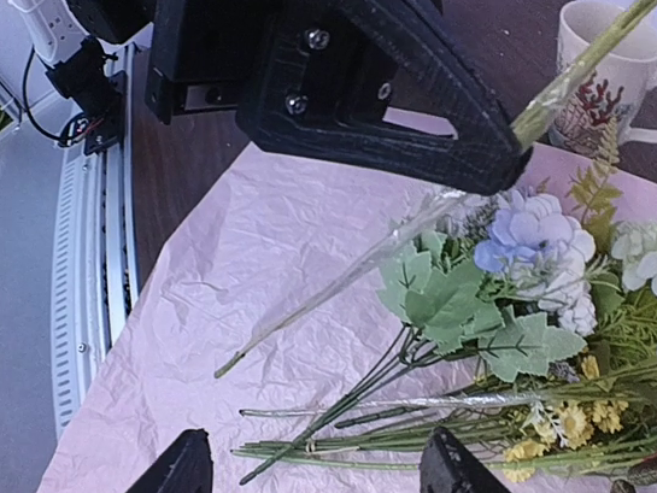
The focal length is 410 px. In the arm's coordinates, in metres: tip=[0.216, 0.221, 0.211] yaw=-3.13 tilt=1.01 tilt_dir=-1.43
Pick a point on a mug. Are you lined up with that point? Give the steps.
Mug: pixel (627, 76)
Where the gripper would land if it went straight down: (375, 460)
Gap right in the image ≈ 0.229 m
Gap up in the image ≈ 0.212 m
Image right, in the arm's axes = (cos(yaw), sin(yaw)) = (cos(-3.13), sin(-3.13)) = (-1.000, -0.012)
Image up, in the arm's axes = (-sin(yaw), cos(yaw)) = (0.012, -1.000)
Move = gap right × image right + gap up × image up = 0.229 × (-1.000, -0.012) + 0.212 × (0.012, -1.000) = (-0.226, -0.215) m
Goal = tip + move = (0.216, 0.221) + (-0.226, -0.215) = (-0.010, 0.006) m
Distance to move = √((-0.226)² + (-0.215)²) = 0.312 m
Lined up (within 0.02 m)? 0.312 ≥ 0.02, so no
